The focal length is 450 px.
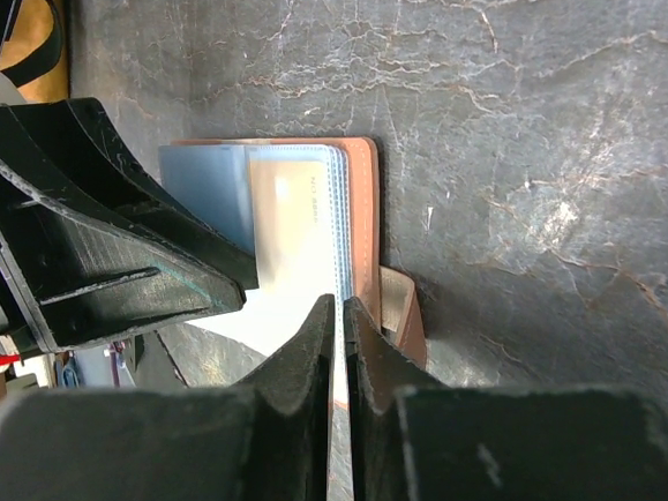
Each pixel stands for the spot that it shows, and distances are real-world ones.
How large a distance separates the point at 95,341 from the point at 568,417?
0.655ft

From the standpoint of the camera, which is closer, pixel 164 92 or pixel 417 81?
pixel 417 81

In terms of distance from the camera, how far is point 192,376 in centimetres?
33.9

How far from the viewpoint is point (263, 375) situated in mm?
84

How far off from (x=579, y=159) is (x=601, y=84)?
0.015 meters

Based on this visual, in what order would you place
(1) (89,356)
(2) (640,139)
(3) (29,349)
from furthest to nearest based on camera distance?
(1) (89,356) > (3) (29,349) > (2) (640,139)

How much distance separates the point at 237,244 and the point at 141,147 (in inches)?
6.61

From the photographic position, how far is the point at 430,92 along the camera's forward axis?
122 millimetres

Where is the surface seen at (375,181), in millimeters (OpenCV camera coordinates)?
(13, -21, 141)

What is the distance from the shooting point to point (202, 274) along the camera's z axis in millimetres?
183

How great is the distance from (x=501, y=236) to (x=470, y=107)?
0.034 m

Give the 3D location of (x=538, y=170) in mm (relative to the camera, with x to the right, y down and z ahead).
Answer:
(47, -19, 103)

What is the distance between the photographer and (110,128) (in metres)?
0.219

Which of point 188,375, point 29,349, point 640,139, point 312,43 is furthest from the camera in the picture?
point 188,375

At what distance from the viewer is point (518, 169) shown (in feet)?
0.351

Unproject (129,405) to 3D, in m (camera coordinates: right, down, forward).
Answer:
(-0.015, 0.011, 0.033)

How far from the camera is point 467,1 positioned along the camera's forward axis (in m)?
0.109

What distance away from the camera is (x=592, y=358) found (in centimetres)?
10.1

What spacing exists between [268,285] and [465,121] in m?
0.112

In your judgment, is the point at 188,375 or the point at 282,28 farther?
the point at 188,375

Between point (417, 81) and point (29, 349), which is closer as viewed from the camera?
point (417, 81)

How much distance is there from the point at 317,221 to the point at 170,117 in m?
0.162

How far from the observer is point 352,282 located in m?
0.153
